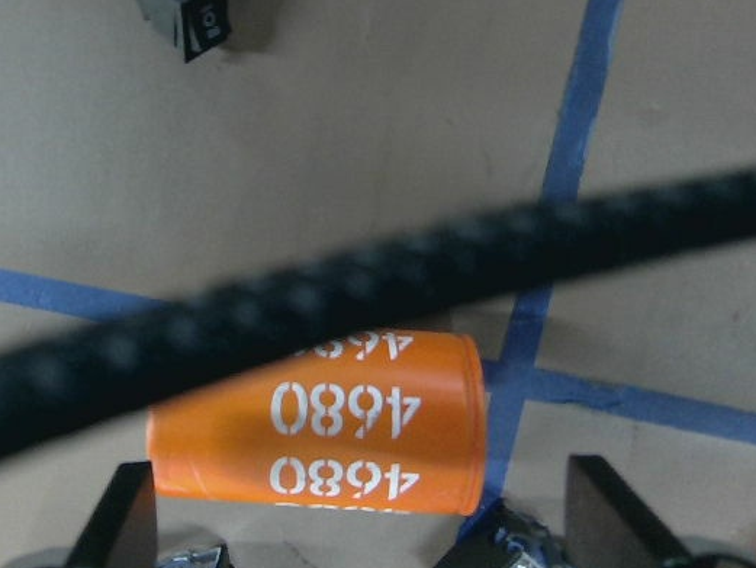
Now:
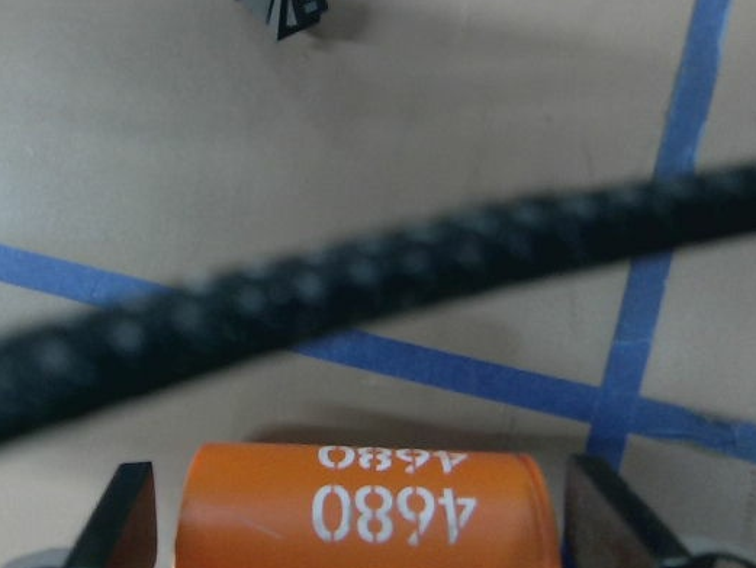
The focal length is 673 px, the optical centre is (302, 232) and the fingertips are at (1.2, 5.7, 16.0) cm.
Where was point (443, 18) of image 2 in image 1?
[347, 27]
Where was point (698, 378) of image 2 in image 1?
[587, 349]
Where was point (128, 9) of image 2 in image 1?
[43, 32]
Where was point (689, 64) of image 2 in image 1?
[581, 63]
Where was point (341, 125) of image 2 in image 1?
[256, 135]
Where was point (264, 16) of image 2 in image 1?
[172, 40]
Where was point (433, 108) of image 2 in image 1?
[341, 115]
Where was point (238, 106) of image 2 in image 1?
[158, 120]
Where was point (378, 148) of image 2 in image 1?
[292, 156]
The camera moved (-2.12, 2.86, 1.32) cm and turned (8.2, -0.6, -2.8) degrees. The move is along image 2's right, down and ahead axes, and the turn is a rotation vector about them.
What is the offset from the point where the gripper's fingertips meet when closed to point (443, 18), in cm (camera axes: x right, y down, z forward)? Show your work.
Match in image 1: (347, 27)
Lens distortion: small
Without the rotation = (347, 27) rotated by (-8.2, 0.6, 2.8) degrees = (360, 131)
Shift in y = 131 - 18 = 113 px
Pixels from centre = 131 - 232 = -101 px
Depth = (focal length * move down - pixels from centre * move ahead) / shift = (673 * 2.86 - (-101) * 1.32) / 113 = (1924.78 - (-133.32)) / 113 = 2058.1 / 113 = 18.2 cm
Right of the camera = (x - centre x) * depth / focal length = (443 - 302) * 18.2 / 673 = 3.8 cm
Down from the camera = (y - centre y) * depth / focal length = (18 - 232) * 18.2 / 673 = -5.8 cm
From the fingertips = (right, down, depth) - fingertips = (3.8, -5.8, 18.2) - (1.2, 5.7, 16.0) = (2.6, -11.5, 2.2) cm
Would closing now pinch that exact spot? no
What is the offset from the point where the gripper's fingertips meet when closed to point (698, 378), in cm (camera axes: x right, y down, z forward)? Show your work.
Match in image 1: (587, 349)
Lens distortion: small
Without the rotation = (587, 349) rotated by (-8.2, 0.6, 2.8) degrees = (598, 467)
Shift in x = 598 - 698 = -100 px
Pixels from centre = 598 - 302 = 296 px
Depth = (focal length * move right - pixels from centre * move ahead) / shift = (673 * (-2.12) - 296 * 1.32) / (-100) = (-1426.76 - 390.72) / (-100) = -1817.48 / (-100) = 18.2 cm
Right of the camera = (x - centre x) * depth / focal length = (698 - 302) * 18.2 / 673 = 10.7 cm
Down from the camera = (y - centre y) * depth / focal length = (378 - 232) * 18.2 / 673 = 3.9 cm
From the fingertips = (right, down, depth) - fingertips = (10.7, 3.9, 18.2) - (1.2, 5.7, 16.0) = (9.5, -1.8, 2.2) cm
Would closing now pinch that exact spot? no
